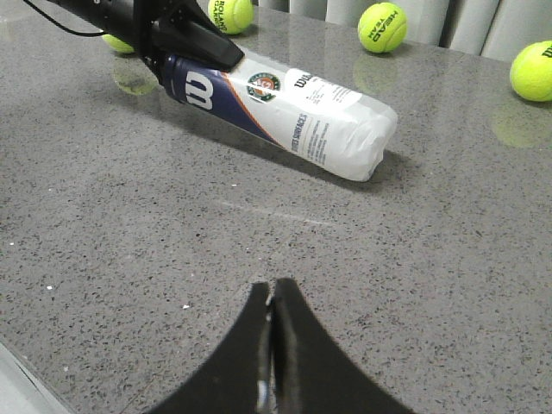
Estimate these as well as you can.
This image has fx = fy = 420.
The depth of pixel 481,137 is 45 cm.
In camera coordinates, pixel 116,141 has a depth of 44 cm.
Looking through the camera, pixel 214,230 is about 35 cm away.
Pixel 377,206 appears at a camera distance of 37 cm.
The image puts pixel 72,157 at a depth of 42 cm.
